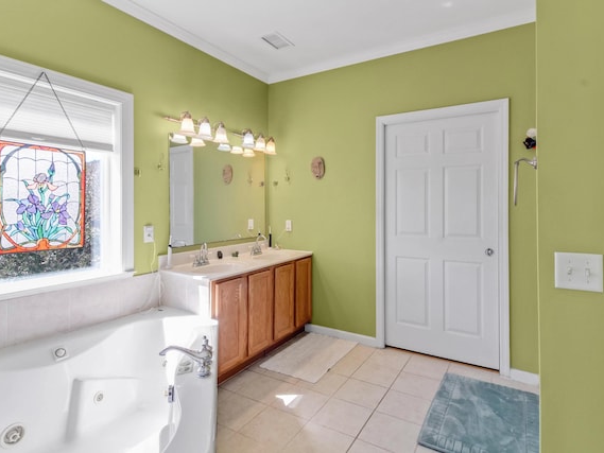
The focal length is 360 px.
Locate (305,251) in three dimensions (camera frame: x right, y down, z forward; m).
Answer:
(0.03, 0.27, 3.78)

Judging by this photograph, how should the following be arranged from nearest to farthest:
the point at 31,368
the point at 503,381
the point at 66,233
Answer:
the point at 31,368 < the point at 66,233 < the point at 503,381

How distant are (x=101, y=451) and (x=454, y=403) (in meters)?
2.16

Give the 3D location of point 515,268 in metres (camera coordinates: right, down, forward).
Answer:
(1.67, 0.33, 2.82)

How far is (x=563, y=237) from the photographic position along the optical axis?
1.20 m

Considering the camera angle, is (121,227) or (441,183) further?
(441,183)

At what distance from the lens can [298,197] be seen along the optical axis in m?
3.82

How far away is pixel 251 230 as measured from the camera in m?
3.79

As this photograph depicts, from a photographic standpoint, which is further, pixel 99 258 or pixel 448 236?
pixel 448 236

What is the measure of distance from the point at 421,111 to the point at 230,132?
1782 millimetres

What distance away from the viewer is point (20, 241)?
6.71ft

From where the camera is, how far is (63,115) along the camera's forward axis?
7.13ft

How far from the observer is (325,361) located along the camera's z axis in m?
3.10

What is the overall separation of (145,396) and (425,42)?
3.45 meters

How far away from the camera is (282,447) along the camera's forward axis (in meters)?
2.00

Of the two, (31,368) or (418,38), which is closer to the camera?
(31,368)

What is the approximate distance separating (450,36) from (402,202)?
143 cm

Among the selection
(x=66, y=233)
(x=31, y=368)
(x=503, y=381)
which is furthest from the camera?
(x=503, y=381)

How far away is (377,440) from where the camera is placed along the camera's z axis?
2.07 m

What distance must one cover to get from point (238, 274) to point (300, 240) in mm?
1229

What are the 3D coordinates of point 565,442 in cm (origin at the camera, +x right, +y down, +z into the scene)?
(86, 71, 118)

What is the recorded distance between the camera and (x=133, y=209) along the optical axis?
8.38ft

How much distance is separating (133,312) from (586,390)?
2556 millimetres
